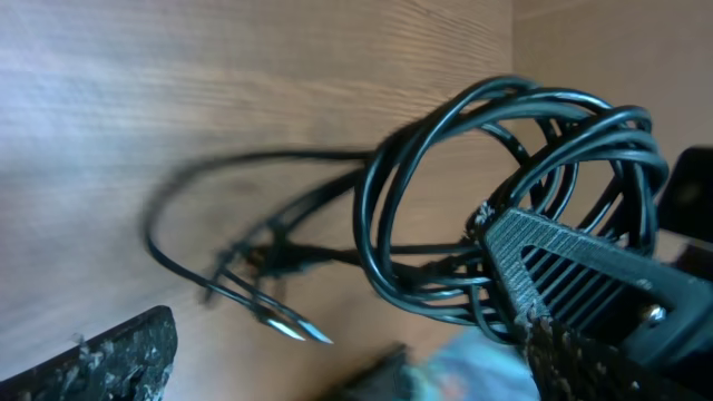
| closer: the surface at x=205, y=196 or the surface at x=23, y=209 | the surface at x=23, y=209 |
| the surface at x=48, y=99 z-depth | 243 mm |
| the surface at x=62, y=118 distance from viewpoint | 248 mm |
| camera depth of the surface at x=100, y=321 | 272 mm |
| estimated depth of the surface at x=26, y=264 | 240 mm |
